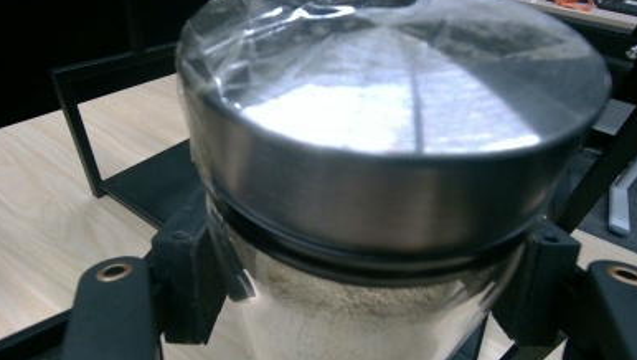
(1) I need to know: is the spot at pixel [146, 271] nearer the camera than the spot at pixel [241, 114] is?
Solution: No.
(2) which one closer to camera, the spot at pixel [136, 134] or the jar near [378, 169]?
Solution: jar near [378, 169]
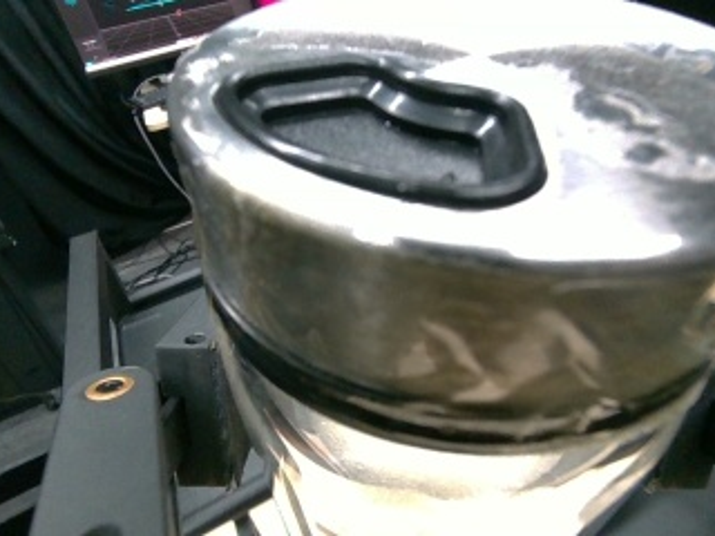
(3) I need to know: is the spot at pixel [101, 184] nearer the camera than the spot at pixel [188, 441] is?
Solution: No.
